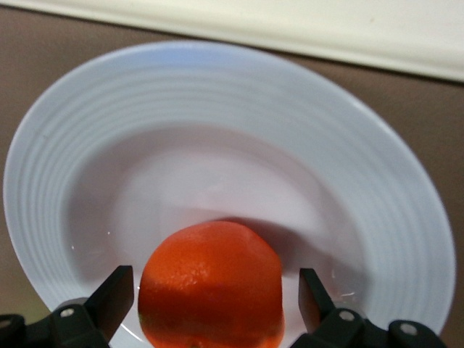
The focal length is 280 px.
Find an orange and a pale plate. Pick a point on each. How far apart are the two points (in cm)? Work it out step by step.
Orange: at (210, 283), depth ≈ 11.5 cm
Pale plate: at (218, 95), depth ≈ 10.4 cm
Offset in the image plane ≈ 7.4 cm
Depth offset = 11.5 − 10.4 = 1.1 cm
Straight-line distance = √(offset in the image plane² + depth offset²) = √(7.4² + 1.1²) = 7.5 cm
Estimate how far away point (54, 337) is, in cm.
9.4
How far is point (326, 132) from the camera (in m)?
0.10
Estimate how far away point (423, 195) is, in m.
0.10
